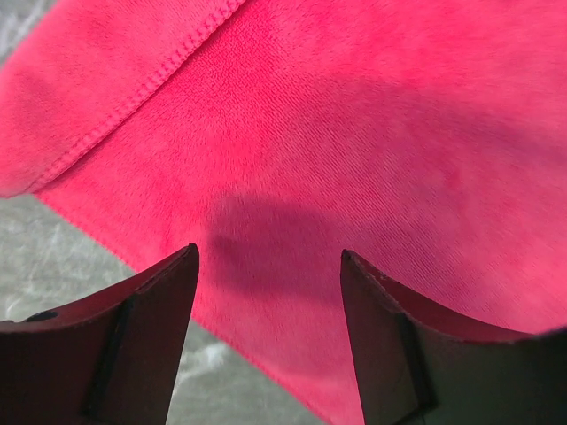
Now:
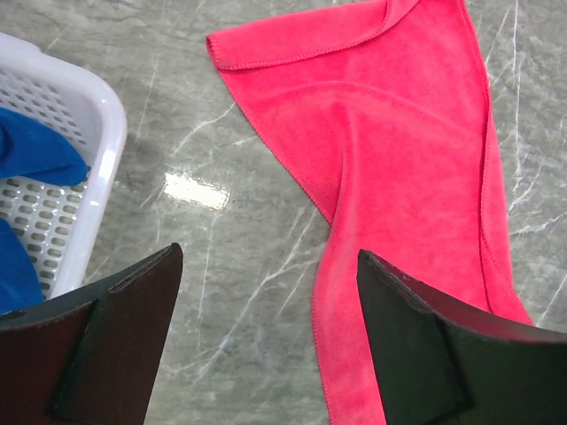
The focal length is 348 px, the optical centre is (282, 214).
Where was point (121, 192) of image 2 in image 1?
out of view
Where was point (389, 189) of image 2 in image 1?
hidden
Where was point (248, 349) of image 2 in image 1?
out of view
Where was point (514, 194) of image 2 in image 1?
out of view
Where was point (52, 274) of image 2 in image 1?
out of view
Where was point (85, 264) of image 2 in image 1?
out of view
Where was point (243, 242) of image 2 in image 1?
hidden
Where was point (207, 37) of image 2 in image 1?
out of view
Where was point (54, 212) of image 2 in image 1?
out of view
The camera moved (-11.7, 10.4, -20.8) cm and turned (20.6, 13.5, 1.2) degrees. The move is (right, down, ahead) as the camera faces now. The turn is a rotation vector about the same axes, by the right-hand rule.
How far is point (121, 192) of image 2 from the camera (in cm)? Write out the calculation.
Match in image 1: out of view, so can't triangulate
Depth ≈ 30.9 cm
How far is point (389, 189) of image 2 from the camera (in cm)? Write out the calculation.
Match in image 1: hidden, so can't triangulate
Depth ≈ 36.0 cm
